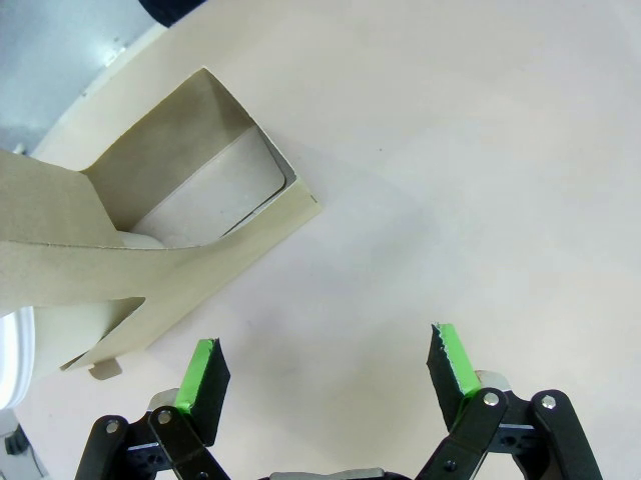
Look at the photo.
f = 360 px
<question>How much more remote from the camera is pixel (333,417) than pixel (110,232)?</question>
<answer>8 cm</answer>
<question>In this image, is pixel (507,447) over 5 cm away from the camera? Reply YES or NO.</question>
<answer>YES</answer>
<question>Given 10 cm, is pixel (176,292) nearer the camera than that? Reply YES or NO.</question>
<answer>NO</answer>
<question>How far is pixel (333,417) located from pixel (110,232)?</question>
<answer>19 cm</answer>
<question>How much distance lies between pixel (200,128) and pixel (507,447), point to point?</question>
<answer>22 cm</answer>
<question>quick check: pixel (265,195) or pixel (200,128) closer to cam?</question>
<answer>pixel (200,128)</answer>
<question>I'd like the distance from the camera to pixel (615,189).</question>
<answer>22 cm</answer>
